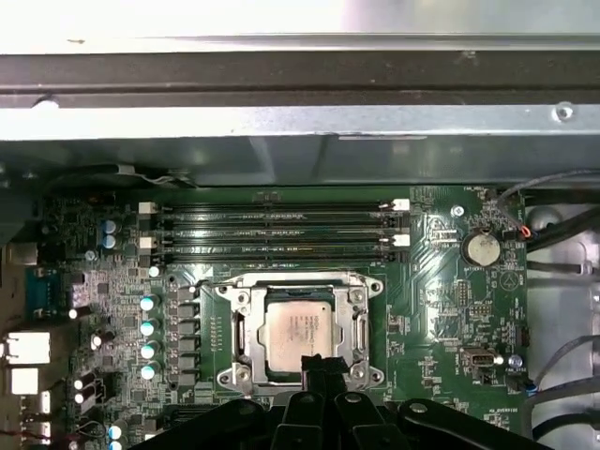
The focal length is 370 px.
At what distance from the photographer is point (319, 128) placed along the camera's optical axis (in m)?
0.08

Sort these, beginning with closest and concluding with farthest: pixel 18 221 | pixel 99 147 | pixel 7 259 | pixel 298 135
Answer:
pixel 298 135 → pixel 99 147 → pixel 18 221 → pixel 7 259

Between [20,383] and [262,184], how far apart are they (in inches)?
6.77

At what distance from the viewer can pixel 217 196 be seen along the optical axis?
0.752 feet

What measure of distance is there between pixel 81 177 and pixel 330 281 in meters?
0.15

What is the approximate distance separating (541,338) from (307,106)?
0.819 feet

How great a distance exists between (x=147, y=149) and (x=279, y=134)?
96 mm

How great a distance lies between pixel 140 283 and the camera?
0.23m

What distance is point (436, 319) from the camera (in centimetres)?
23.1

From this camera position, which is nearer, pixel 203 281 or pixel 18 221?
pixel 18 221

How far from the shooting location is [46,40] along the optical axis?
0.25 m

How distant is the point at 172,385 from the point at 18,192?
13.8cm

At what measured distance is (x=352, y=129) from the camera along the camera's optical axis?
0.08m

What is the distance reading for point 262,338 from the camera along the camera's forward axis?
223 mm

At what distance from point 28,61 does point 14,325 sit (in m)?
0.19

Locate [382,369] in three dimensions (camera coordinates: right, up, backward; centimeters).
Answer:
(5.2, -8.7, -23.0)

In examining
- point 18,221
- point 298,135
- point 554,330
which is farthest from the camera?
point 554,330

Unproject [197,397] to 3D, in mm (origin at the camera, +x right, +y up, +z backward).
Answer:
(-64, -104, -228)

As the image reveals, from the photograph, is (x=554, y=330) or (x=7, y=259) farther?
(x=554, y=330)

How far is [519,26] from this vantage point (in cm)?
25.2

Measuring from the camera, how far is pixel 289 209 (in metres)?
0.23

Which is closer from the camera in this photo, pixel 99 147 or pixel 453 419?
pixel 453 419

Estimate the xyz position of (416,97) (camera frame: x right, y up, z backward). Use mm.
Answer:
(26, 30, -82)
